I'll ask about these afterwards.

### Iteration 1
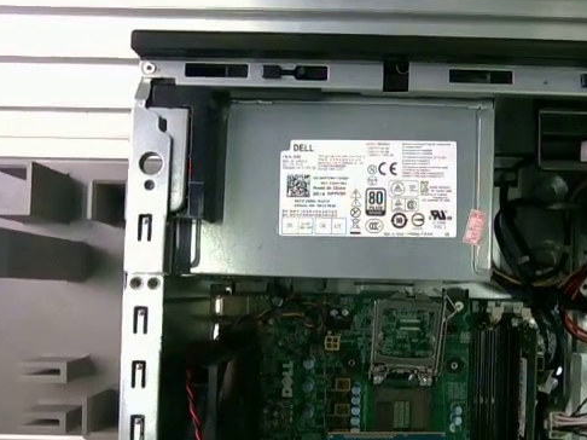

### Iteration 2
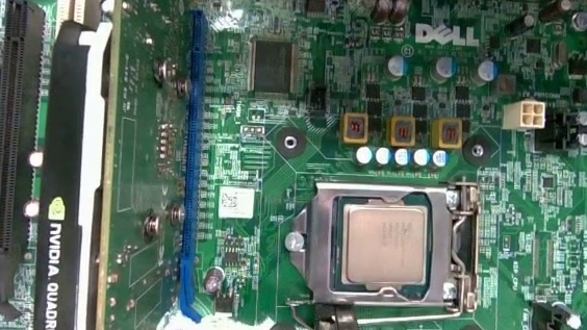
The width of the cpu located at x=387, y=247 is 32 mm.
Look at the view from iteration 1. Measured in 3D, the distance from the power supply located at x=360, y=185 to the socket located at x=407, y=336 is 165 mm.
